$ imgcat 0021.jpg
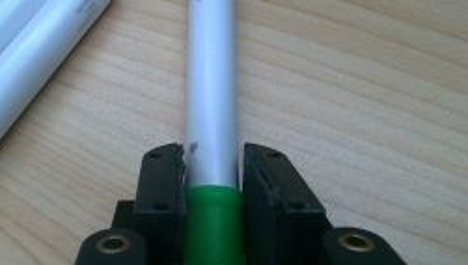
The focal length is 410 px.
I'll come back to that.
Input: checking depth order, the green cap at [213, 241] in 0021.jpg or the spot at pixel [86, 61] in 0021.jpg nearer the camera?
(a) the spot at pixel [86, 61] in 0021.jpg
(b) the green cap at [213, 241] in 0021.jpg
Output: b
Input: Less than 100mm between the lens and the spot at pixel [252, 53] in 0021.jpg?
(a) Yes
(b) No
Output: b
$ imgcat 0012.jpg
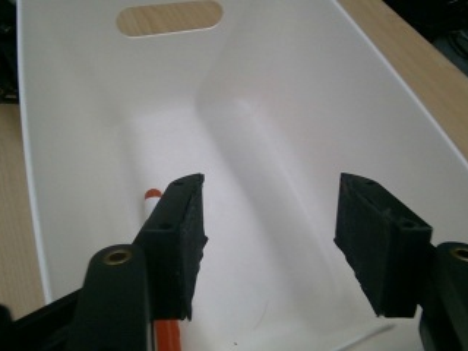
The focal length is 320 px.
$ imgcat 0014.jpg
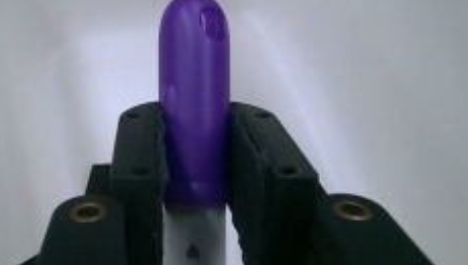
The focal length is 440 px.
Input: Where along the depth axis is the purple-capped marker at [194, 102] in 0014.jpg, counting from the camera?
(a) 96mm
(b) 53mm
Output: a
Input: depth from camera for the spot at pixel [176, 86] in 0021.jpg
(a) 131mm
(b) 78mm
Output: a
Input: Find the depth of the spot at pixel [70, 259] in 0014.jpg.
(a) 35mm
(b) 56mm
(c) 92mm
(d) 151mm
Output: b
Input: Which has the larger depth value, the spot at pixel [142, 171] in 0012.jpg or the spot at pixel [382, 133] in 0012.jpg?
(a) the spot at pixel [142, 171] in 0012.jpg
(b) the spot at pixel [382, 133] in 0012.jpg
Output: a
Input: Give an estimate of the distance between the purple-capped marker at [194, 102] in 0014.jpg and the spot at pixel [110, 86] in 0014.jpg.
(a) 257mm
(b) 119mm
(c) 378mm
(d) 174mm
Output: d
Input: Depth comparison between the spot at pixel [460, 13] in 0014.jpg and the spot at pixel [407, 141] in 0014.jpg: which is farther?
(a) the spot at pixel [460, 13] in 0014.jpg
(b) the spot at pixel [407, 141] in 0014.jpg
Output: b
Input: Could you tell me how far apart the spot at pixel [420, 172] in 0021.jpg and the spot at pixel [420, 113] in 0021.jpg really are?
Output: 21mm.
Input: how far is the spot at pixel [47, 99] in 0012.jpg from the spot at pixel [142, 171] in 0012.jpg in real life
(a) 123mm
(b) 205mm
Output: a
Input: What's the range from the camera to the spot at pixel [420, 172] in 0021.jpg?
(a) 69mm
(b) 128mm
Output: b
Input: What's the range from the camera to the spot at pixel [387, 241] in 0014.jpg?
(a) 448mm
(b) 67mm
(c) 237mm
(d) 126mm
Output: b
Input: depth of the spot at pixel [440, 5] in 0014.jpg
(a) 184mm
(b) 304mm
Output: a
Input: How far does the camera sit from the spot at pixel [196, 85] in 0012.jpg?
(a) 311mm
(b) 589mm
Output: a
